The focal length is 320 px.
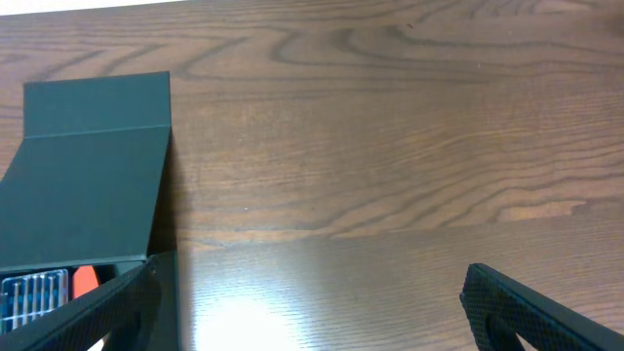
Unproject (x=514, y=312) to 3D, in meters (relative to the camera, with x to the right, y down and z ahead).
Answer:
(0.048, 0.032, 0.073)

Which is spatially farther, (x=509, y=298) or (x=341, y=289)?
(x=341, y=289)

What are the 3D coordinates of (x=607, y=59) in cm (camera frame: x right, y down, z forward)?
(41.9, -16.0, 44.1)

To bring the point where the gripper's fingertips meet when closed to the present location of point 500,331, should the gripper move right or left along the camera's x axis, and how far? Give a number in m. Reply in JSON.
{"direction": "right", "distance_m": 0.050}

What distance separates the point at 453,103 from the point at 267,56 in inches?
10.50

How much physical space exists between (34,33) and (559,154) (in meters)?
0.750

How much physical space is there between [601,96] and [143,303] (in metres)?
0.588

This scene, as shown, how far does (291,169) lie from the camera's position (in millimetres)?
426

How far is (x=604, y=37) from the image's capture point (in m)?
0.444

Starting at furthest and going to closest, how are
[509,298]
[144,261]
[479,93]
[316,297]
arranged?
[479,93]
[316,297]
[144,261]
[509,298]

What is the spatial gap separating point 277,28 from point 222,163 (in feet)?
0.672

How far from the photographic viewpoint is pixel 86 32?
444 millimetres

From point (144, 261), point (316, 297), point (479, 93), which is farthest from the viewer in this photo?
point (479, 93)

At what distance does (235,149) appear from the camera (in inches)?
16.87

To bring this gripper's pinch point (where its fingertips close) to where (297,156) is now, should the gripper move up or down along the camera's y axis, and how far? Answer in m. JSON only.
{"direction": "up", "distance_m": 0.059}

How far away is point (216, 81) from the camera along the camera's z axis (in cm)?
43.8

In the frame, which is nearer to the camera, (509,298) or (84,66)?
(509,298)

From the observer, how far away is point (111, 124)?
0.431 metres

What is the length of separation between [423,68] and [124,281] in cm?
45.0

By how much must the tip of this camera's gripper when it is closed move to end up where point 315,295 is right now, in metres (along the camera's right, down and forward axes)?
(0.008, 0.123, 0.315)

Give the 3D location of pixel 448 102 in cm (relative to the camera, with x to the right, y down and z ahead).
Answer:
(19.3, -9.8, 43.5)

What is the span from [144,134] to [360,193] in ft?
0.988

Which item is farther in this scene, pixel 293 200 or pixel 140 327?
pixel 293 200

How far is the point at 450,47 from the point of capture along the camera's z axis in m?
0.443

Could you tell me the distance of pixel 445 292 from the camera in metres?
0.410

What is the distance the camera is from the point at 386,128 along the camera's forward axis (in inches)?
16.97

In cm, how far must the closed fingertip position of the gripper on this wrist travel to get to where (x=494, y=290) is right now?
5.0
